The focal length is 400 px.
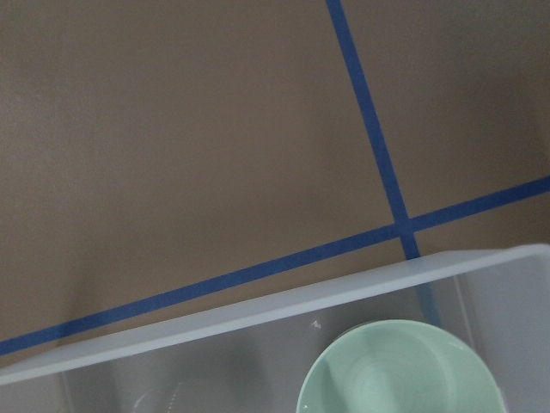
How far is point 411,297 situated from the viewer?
27.5 centimetres

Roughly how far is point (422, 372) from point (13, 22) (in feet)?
1.277

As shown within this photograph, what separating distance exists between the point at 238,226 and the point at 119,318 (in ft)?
0.354

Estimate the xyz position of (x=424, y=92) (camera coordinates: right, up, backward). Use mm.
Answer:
(104, 81, -280)

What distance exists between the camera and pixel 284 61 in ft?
0.937

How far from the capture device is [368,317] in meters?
0.277

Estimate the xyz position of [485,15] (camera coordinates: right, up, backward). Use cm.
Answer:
(14.8, 13.5, -27.9)

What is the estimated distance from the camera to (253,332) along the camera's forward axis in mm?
280

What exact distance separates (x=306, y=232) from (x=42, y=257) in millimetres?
192

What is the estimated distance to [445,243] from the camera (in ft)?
0.904

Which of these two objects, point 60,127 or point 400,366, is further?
point 60,127

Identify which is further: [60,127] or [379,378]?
[60,127]

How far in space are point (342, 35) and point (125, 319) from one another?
0.255 meters

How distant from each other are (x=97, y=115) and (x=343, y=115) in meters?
0.178

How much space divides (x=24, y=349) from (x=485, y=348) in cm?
32.6

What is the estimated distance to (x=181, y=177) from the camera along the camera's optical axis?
0.287m

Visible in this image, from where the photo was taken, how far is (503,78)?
277 millimetres

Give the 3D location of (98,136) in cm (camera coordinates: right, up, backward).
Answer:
(-12.9, 5.3, -29.1)

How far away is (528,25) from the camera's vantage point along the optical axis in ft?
0.909

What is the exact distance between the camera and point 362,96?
0.282 m
